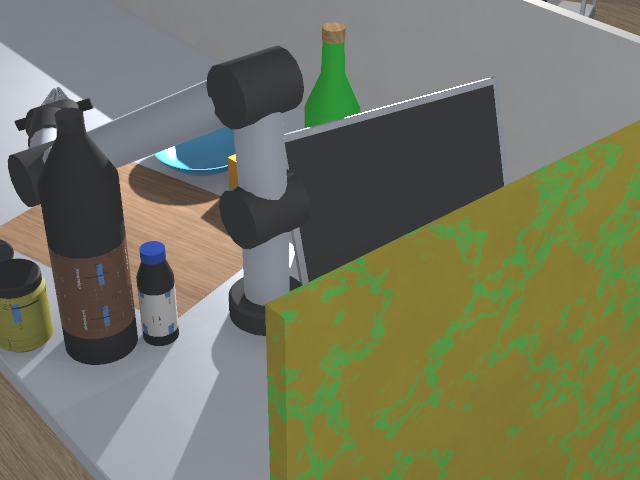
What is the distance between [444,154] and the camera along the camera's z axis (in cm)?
137.3

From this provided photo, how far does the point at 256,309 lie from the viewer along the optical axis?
124.8 centimetres

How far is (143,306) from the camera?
1215 mm

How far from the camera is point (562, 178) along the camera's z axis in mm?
771

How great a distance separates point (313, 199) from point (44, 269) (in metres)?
0.385

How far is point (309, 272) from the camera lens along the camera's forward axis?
4.276 ft

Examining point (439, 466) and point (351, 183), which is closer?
point (439, 466)

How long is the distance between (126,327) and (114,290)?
0.062 meters

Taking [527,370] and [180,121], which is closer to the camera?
[527,370]

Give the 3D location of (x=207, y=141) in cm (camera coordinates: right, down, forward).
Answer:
(-18.3, -16.0, 165.3)

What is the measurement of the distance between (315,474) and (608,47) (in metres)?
0.840

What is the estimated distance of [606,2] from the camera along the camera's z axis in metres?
4.243

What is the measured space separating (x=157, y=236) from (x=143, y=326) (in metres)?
0.233

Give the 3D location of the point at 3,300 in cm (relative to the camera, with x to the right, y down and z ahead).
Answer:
(-36.8, 7.0, 118.4)

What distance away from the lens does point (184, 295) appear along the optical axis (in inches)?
52.25

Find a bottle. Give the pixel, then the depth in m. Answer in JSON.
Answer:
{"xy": [157, 295], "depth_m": 1.200}

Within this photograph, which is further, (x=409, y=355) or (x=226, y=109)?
(x=226, y=109)

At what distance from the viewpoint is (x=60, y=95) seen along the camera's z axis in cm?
153.0
